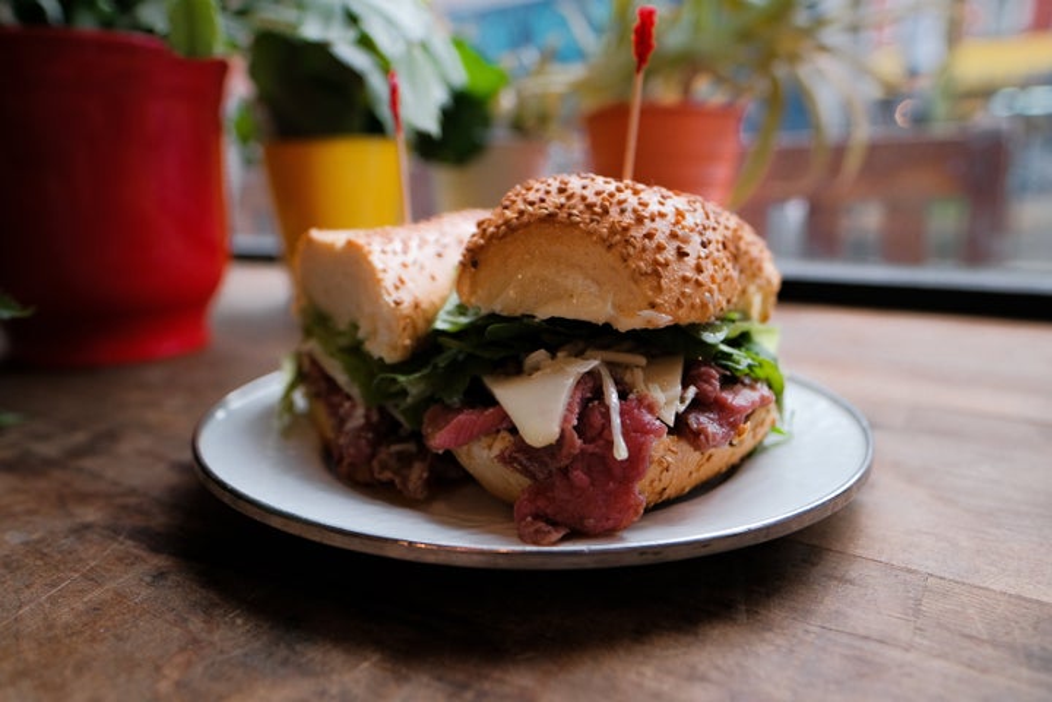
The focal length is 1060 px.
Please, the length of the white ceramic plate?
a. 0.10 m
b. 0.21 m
b
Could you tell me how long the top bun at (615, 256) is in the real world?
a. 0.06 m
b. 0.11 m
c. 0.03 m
b
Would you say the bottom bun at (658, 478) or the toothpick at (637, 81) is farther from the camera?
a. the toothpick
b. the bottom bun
a
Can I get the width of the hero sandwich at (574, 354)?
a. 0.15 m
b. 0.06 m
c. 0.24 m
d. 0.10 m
a
